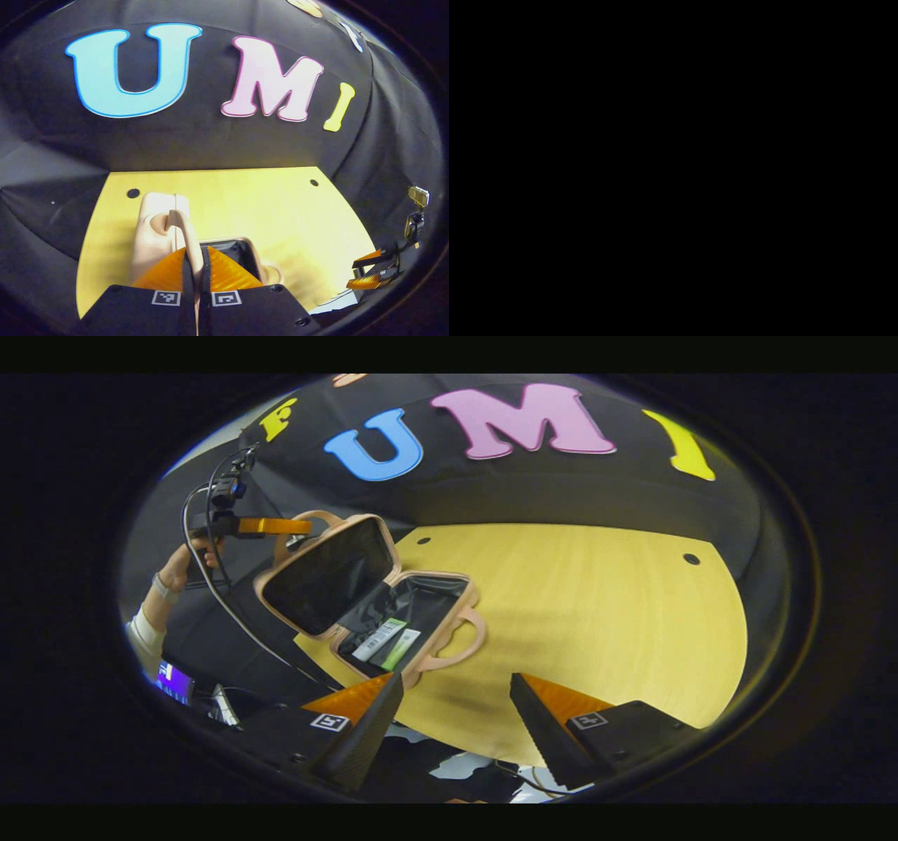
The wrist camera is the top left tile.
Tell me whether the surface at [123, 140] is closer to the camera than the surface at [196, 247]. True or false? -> false
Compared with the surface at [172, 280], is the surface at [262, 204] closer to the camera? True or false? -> false
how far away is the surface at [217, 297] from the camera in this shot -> The camera is 59 mm from the surface at [217, 297].
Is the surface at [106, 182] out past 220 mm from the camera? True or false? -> true
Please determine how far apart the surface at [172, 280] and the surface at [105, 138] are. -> Straight line: 473 mm.
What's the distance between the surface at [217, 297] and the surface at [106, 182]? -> I'd say 633 mm.
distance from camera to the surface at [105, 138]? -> Its depth is about 381 mm.
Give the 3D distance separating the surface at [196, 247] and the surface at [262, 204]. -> roughly 509 mm
